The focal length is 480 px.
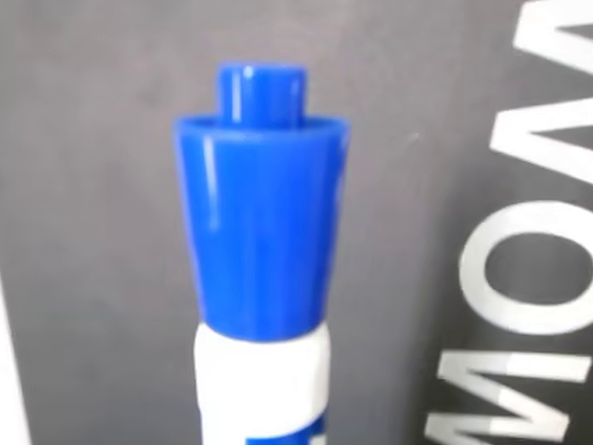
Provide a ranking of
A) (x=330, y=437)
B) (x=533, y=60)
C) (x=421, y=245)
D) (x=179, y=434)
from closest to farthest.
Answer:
(x=533, y=60) → (x=421, y=245) → (x=330, y=437) → (x=179, y=434)

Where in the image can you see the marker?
[260,353]

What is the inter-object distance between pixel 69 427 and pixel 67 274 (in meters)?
0.080

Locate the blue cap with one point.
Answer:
(260,225)

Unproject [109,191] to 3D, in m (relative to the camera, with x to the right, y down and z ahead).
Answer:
(-0.065, -0.011, 0.170)

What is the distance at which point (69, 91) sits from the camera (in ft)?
0.538

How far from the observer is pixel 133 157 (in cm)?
16.4

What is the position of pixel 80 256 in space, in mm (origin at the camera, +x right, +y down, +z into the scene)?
(-83, 13, 183)

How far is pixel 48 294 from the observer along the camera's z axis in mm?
193

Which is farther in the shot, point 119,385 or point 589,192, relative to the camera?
point 119,385

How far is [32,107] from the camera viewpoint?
17.0 centimetres

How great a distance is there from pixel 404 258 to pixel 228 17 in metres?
0.085

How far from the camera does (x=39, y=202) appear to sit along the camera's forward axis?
7.12 inches

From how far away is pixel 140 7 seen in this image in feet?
0.488

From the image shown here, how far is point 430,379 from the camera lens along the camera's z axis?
153mm

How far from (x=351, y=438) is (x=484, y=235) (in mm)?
87

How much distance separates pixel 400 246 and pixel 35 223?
0.137 metres

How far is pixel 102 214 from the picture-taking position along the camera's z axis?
174 mm

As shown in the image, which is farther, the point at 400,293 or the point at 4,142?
the point at 4,142
